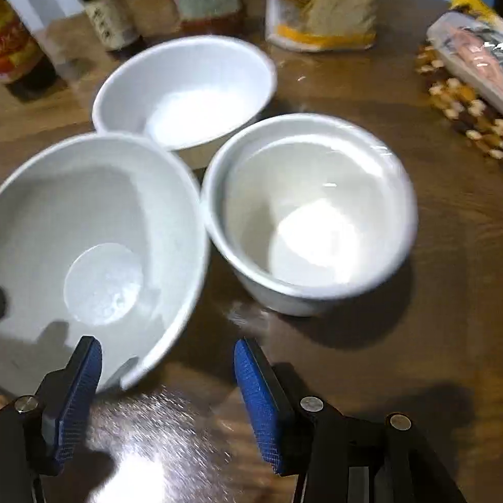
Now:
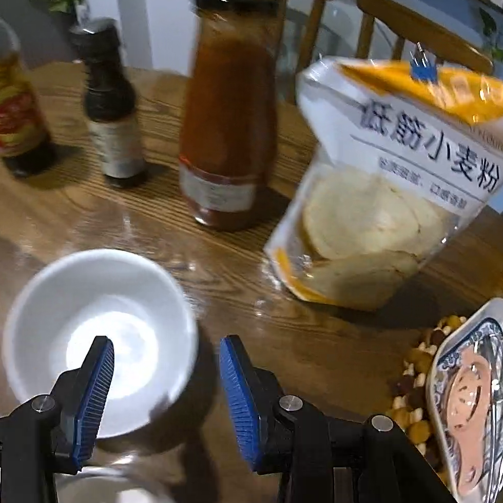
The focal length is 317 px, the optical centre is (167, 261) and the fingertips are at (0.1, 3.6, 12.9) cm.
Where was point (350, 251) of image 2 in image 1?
out of view
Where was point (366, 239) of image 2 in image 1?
out of view
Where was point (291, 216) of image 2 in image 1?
out of view
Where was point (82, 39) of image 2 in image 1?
out of view
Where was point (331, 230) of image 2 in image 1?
out of view
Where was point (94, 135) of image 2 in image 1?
[92, 16]
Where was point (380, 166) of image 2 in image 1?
out of view
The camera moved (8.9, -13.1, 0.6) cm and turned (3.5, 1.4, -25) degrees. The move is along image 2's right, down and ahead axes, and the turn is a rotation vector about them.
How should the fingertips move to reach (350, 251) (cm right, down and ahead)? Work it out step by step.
Match in image 1: out of view, so can't triangulate
Depth by eye ≈ 16.3 cm
Right of the camera ≈ 10.6 cm
Down from the camera ≈ -0.6 cm
Offset = (right, down, depth) - fingertips = (10.6, -0.6, 16.3) - (0.1, 3.6, 12.9) = (10.5, -4.2, 3.4) cm
Between the fingers? no
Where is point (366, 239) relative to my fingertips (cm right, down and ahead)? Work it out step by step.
Match in image 1: out of view, so can't triangulate
Depth by eye ≈ 15.3 cm
Right of the camera ≈ 11.2 cm
Down from the camera ≈ -1.2 cm
Offset = (right, down, depth) - fingertips = (11.2, -1.2, 15.3) - (0.1, 3.6, 12.9) = (11.1, -4.8, 2.4) cm
Between the fingers? no
